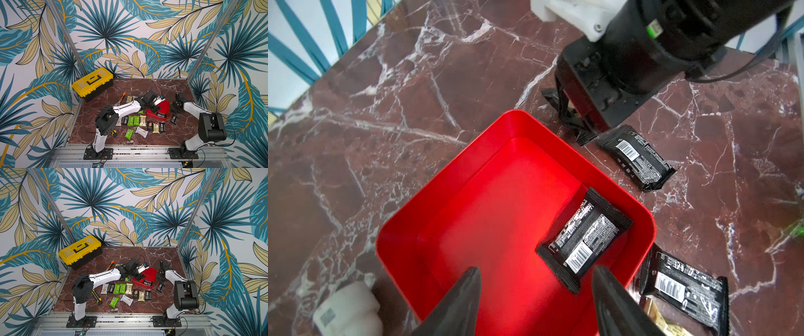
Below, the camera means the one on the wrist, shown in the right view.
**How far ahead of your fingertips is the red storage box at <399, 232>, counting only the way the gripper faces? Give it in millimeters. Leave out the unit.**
75

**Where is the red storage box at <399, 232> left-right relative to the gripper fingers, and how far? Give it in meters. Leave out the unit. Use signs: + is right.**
-0.134

